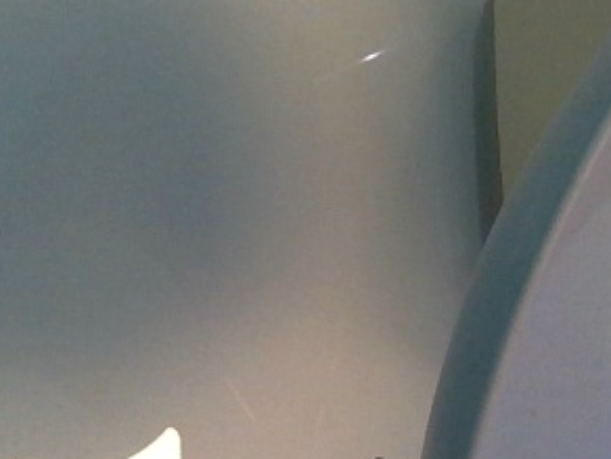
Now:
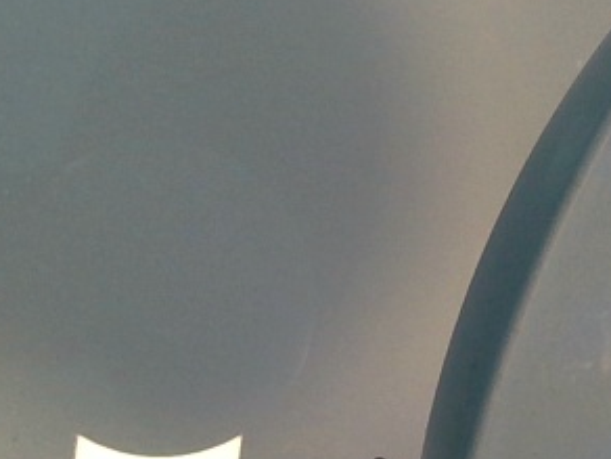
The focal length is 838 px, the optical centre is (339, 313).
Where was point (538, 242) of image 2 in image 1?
moved
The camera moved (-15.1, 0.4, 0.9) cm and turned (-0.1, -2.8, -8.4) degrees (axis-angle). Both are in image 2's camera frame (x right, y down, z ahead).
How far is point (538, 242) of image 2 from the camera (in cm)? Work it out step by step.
Same point in image 1: it moved, so can't triangulate
Depth: about 8.4 cm
